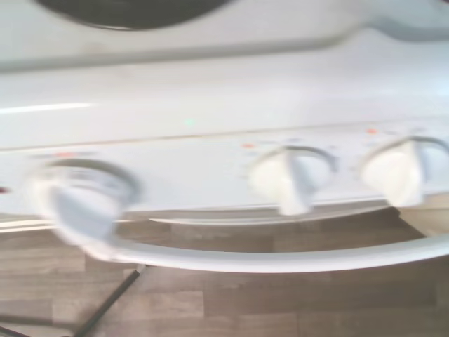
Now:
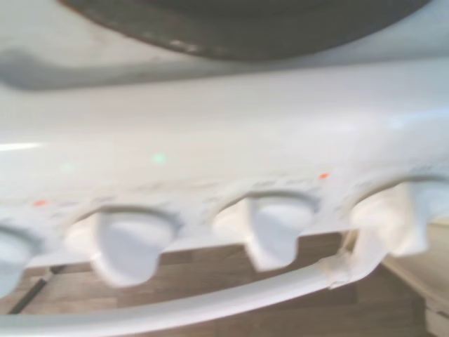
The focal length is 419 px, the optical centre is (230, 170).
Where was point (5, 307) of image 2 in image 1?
[99, 299]
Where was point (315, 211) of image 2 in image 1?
out of view
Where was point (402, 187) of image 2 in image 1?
out of view
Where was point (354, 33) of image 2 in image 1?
out of view
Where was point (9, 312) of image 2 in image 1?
[103, 304]
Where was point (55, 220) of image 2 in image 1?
[364, 149]
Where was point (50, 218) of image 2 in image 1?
[362, 148]
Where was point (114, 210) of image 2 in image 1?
[417, 141]
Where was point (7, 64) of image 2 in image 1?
[370, 24]
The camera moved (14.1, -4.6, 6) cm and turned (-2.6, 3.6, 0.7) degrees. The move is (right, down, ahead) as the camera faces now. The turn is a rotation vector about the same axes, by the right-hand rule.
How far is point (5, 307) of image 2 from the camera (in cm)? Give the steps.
Same point in image 1: (99, 299)
Lens distortion: small
Without the rotation = (99, 299) rotated by (2.6, -3.6, -0.7) degrees = (73, 283)
Shift in x = 73 - 5 = 68 px
Pixels from centre = 73 - 230 = -157 px
Depth = (focal length · move right - pixels from centre · move ahead) / shift = (419 · 14.1 - (-157) · 6) / 68 = (5907.9 - (-942)) / 68 = 6849.9 / 68 = 100.7 cm
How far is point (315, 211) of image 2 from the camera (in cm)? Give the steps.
Same point in image 1: out of view, so can't triangulate
Depth ≈ 21.8 cm
